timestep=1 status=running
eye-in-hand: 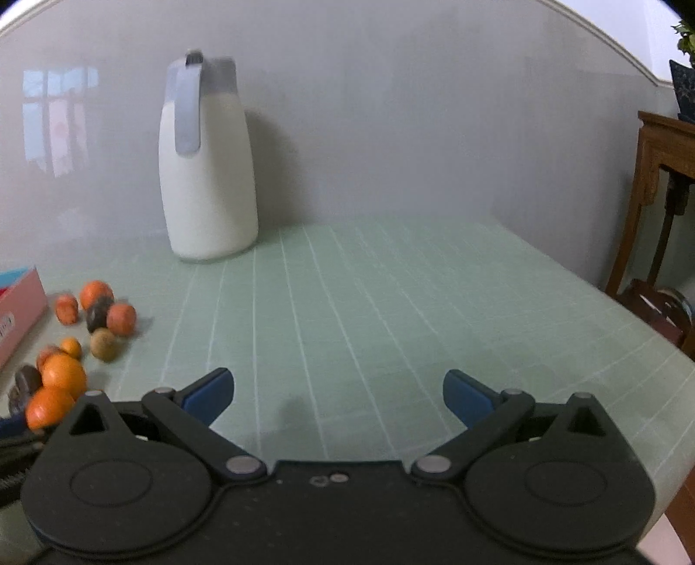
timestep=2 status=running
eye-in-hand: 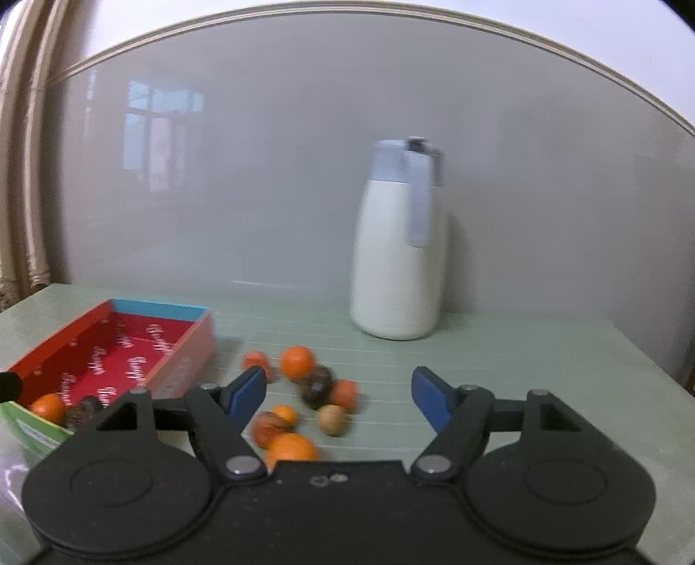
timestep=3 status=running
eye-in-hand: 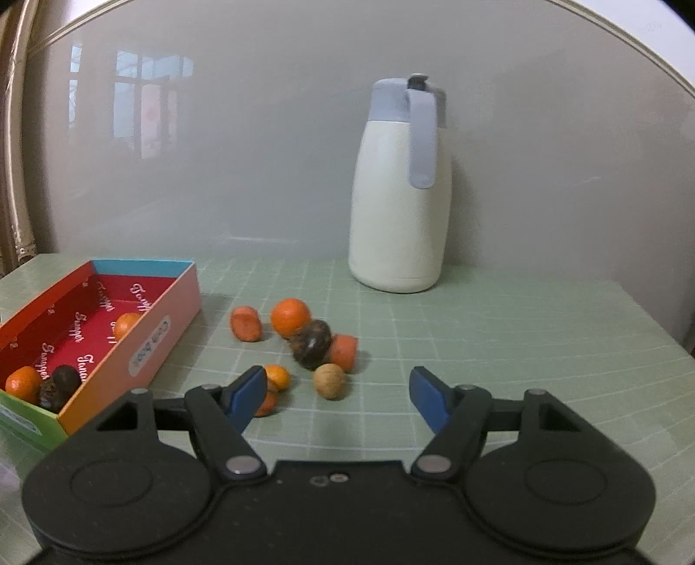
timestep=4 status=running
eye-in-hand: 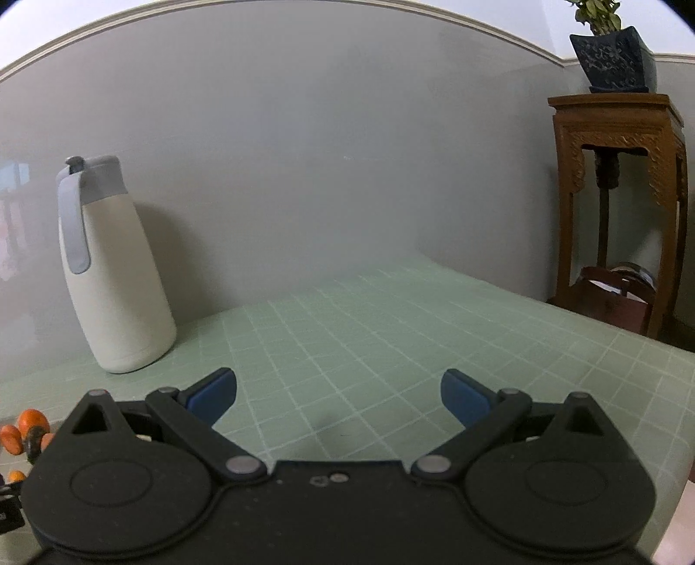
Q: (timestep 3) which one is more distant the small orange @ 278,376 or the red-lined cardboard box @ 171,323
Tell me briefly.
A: The red-lined cardboard box is further.
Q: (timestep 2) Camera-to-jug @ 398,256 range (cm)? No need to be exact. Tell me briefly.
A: Close to 40 centimetres.
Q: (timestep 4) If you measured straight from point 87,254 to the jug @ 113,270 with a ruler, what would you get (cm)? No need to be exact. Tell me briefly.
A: 5 centimetres
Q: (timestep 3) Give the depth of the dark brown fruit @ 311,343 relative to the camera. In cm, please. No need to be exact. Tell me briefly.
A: That's 26 centimetres.
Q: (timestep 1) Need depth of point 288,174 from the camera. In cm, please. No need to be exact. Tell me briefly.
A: Looks like 48 centimetres.
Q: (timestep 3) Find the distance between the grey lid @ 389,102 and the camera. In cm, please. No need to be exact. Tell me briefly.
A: 32 centimetres or so.
